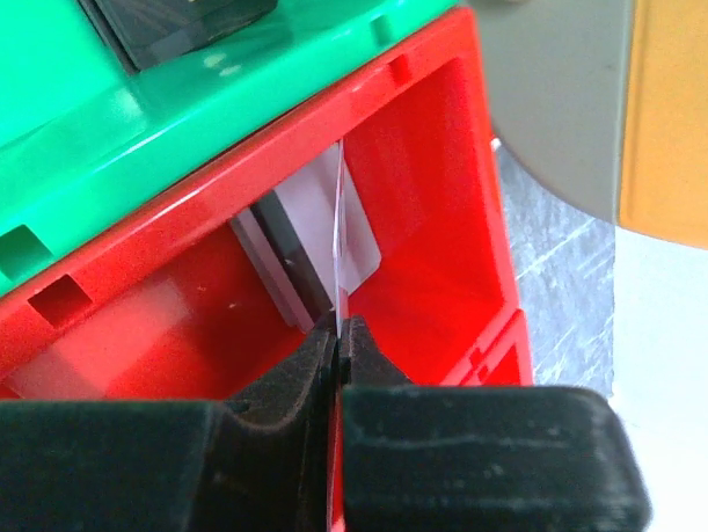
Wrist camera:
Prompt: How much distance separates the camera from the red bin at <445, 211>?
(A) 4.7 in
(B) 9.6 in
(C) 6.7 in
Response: C

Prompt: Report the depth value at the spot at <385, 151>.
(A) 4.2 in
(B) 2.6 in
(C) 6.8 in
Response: C

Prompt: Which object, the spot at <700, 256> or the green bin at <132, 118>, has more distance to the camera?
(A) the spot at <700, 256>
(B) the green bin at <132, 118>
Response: A

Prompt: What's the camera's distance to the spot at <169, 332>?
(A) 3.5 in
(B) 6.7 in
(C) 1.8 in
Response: B

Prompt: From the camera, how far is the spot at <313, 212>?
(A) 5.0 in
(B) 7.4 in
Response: B

